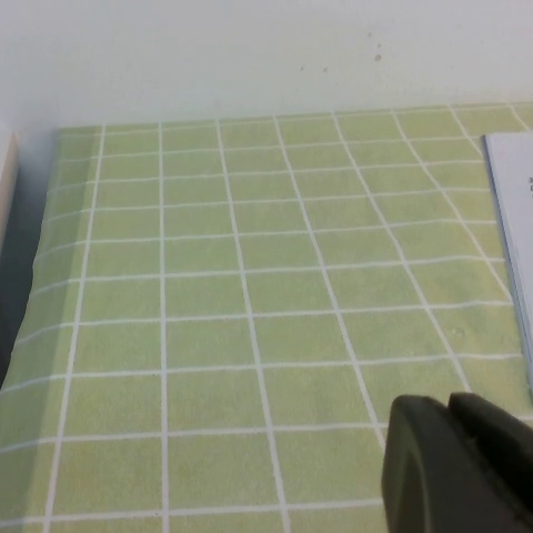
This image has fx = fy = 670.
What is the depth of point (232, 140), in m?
0.571
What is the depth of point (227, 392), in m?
0.341
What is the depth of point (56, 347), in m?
0.375
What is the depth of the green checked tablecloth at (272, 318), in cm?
38.2
